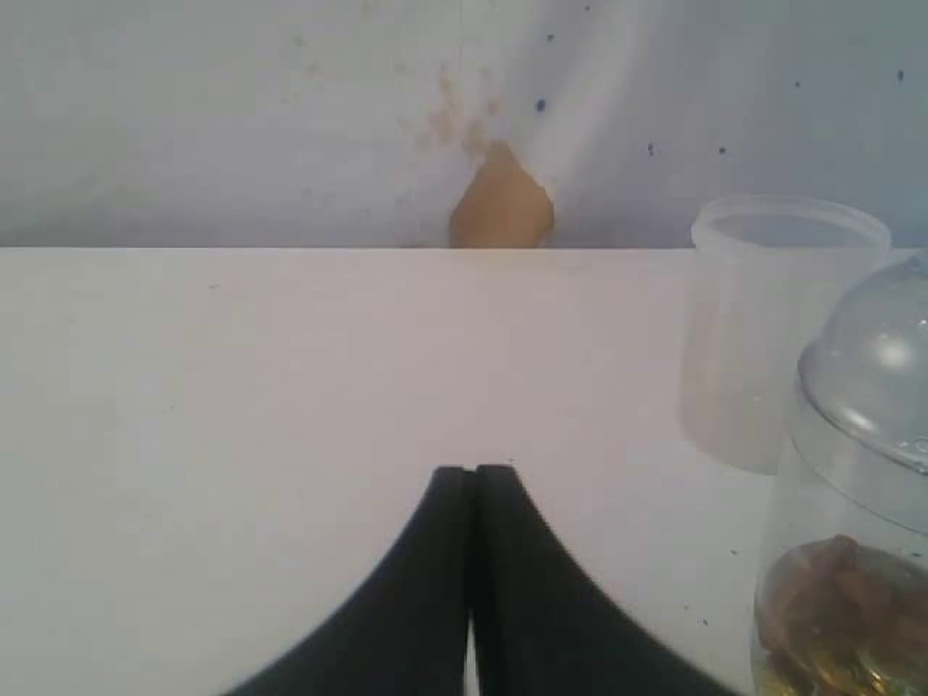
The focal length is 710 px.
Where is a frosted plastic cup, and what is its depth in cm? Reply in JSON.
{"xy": [777, 257], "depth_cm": 36.2}
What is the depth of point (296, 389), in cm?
49.3
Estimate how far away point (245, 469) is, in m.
0.420
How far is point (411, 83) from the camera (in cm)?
68.0
